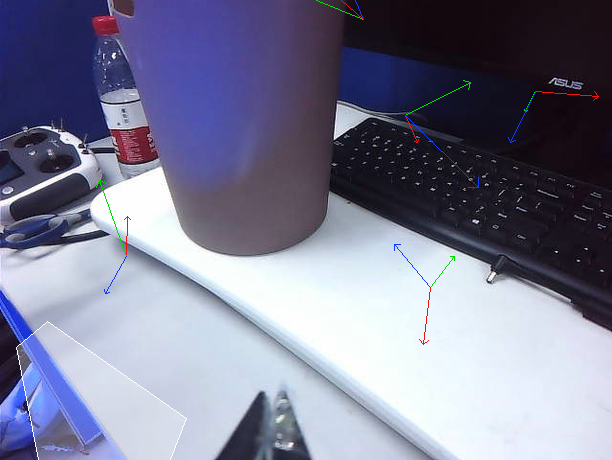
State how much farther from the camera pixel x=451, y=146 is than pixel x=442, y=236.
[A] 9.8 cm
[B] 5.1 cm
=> [A]
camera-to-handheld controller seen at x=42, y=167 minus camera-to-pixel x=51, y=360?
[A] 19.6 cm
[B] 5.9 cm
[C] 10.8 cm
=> [A]
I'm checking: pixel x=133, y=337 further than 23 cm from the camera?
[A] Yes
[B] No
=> [A]
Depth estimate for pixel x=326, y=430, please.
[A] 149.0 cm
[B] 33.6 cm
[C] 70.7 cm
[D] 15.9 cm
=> [B]
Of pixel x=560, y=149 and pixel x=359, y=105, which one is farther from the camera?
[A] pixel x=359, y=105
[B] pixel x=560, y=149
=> [A]
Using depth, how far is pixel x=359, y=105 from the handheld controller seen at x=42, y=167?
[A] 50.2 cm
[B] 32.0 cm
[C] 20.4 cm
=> [A]
